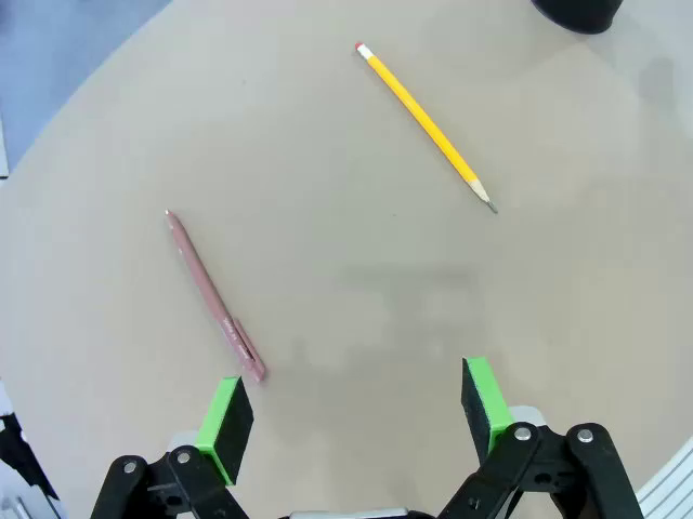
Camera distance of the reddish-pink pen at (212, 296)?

266 mm

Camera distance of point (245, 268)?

266 mm

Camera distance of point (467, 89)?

253 mm

